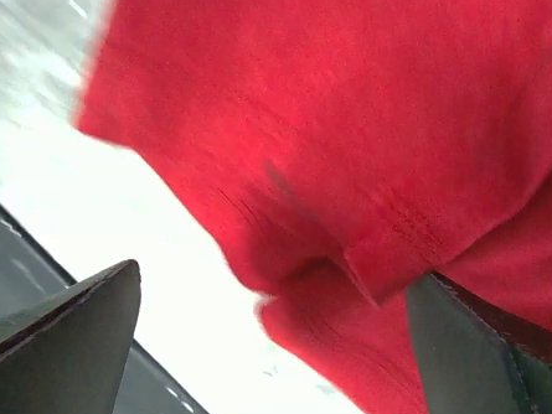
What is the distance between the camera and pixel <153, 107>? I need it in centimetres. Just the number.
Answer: 17.5
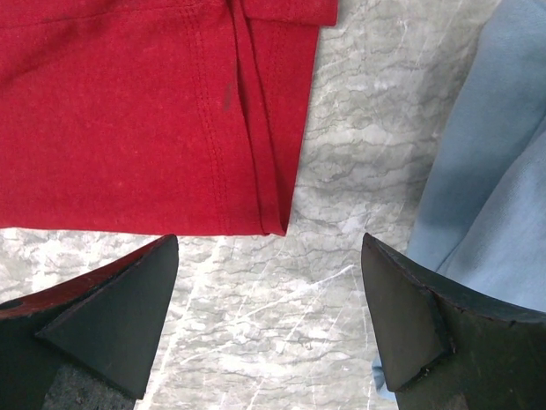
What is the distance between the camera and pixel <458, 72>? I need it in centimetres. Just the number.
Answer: 17.9
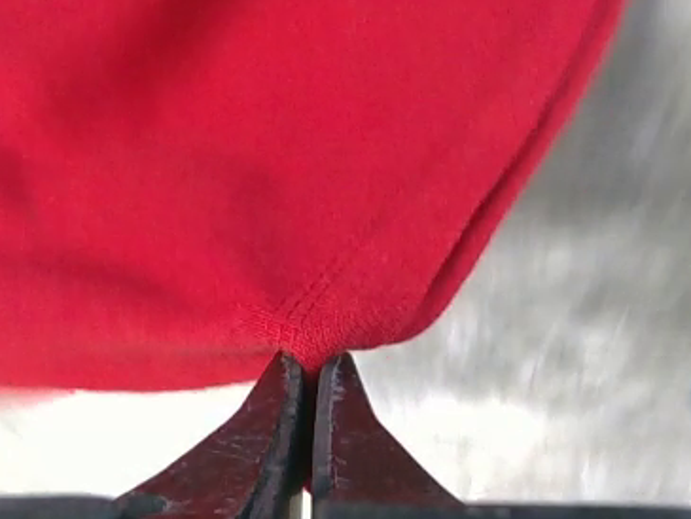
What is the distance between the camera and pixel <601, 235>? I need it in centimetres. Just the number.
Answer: 30.6
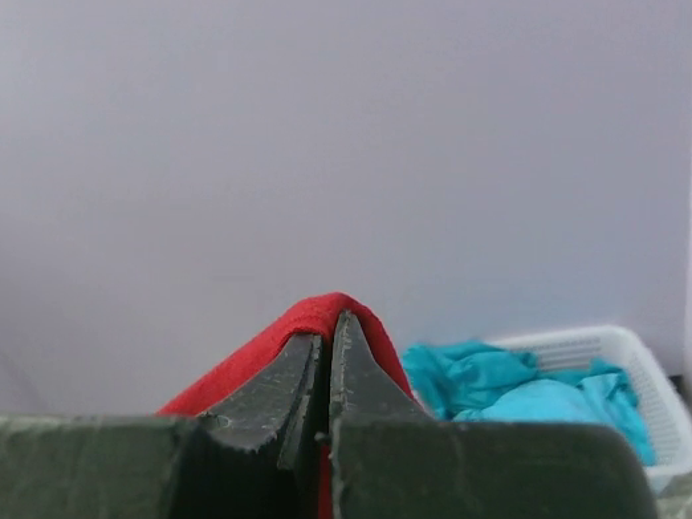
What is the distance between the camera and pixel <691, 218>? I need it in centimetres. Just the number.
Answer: 67.1
